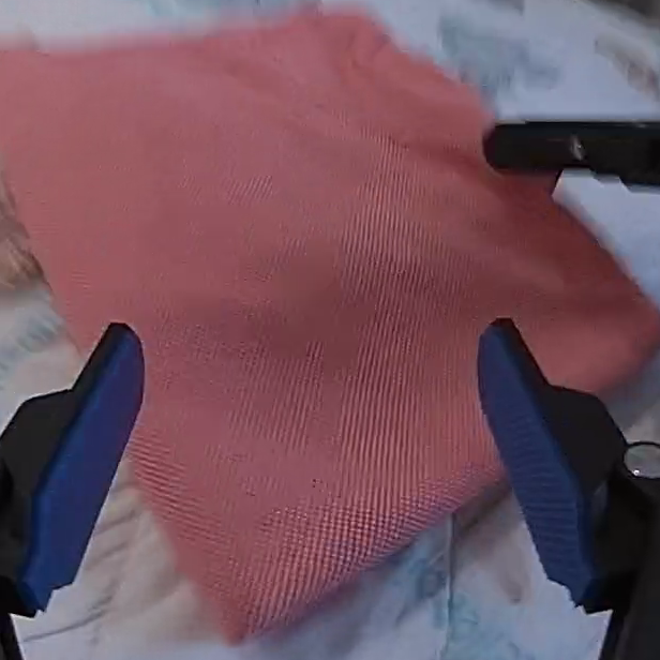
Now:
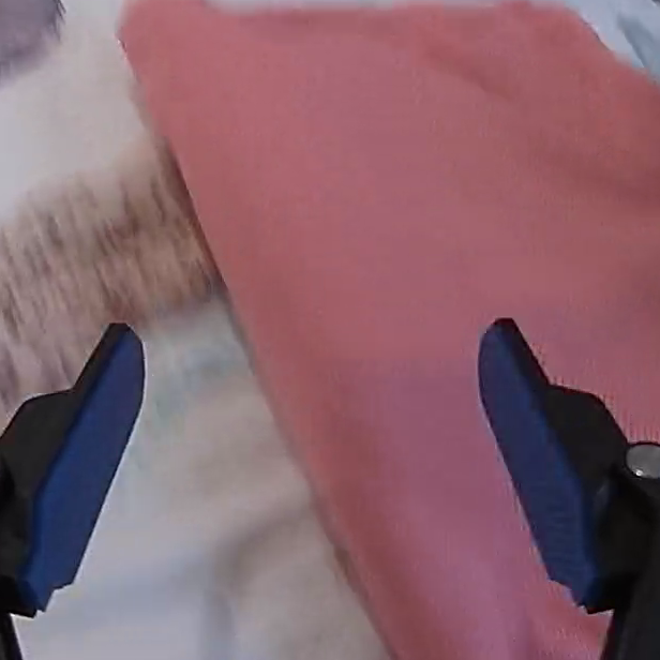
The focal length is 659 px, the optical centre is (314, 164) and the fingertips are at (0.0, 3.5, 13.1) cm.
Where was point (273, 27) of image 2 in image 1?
[94, 63]
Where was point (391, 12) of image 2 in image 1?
[202, 39]
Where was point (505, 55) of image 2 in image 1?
[294, 59]
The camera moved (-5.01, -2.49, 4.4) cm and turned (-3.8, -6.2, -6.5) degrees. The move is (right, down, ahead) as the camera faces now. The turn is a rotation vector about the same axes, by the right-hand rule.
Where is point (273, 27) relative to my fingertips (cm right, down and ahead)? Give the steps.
In image 1: (94, 63)
Lens distortion: too large to triangulate
Estimated depth ≈ 25.5 cm
Right of the camera = (x - centre x) × depth / focal length = (273 - 314) × 25.5 / 659 = -1.6 cm
Down from the camera = (y - centre y) × depth / focal length = (27 - 164) × 25.5 / 659 = -5.3 cm
Offset = (right, down, depth) - fingertips = (-1.6, -5.3, 25.5) - (0.0, 3.5, 13.1) = (-1.6, -8.8, 12.4) cm
Would the fingertips close on that exact spot? no
